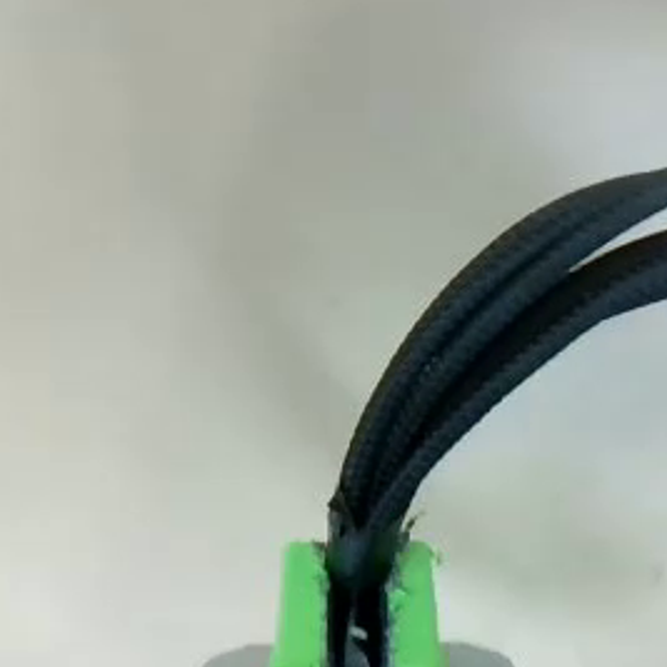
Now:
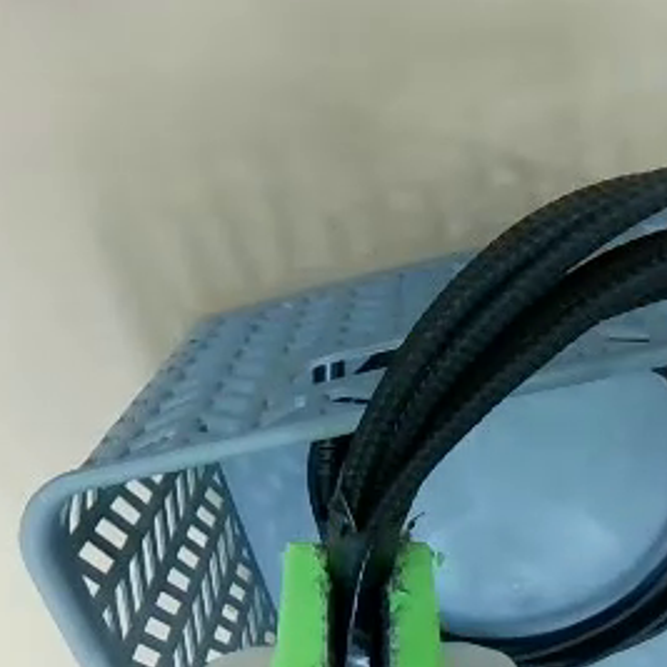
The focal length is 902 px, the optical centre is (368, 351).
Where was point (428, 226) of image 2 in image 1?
out of view
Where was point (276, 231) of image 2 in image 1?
out of view
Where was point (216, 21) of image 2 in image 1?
[589, 666]
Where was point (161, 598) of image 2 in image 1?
out of view
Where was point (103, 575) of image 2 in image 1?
out of view
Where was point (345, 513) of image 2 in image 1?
on the gripper
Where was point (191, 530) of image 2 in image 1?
out of view
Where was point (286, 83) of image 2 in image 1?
out of view
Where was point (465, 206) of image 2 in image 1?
out of view
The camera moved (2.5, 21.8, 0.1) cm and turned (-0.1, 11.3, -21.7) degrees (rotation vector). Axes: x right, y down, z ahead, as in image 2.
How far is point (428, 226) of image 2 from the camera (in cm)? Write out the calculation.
Match in image 1: out of view, so can't triangulate
Depth by eye ≈ 30.3 cm
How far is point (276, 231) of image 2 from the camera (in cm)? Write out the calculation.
Match in image 1: out of view, so can't triangulate
Depth by eye ≈ 30.6 cm
